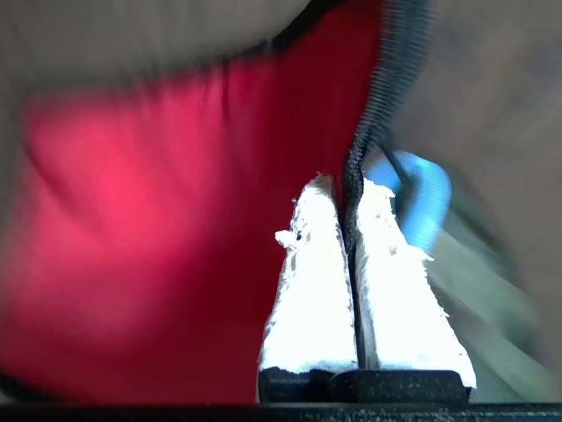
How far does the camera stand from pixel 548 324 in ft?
0.968

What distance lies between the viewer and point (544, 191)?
0.222 metres

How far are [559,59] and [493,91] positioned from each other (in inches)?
1.27

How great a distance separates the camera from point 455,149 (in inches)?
8.79

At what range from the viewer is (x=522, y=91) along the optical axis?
19.0 centimetres

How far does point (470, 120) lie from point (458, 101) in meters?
0.013

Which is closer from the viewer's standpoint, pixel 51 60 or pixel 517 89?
pixel 517 89

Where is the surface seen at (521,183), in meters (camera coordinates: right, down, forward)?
(0.150, -0.017, 0.223)

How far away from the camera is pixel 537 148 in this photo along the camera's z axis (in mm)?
206

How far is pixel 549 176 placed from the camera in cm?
21.5

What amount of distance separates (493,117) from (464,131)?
1.7cm

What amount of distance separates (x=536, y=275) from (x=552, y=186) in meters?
0.084

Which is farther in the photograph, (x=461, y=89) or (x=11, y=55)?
(x=11, y=55)

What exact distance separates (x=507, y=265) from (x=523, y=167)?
0.291 feet

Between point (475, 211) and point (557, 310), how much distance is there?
0.406ft

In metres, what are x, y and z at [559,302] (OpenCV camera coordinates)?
(0.217, 0.071, 0.277)

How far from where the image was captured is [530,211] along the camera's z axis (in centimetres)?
23.4

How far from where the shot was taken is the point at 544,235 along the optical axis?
24.3 centimetres

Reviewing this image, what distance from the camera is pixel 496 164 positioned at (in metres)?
0.221

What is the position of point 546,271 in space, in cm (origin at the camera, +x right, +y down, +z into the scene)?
(19.6, 4.5, 26.2)

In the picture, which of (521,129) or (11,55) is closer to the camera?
(521,129)
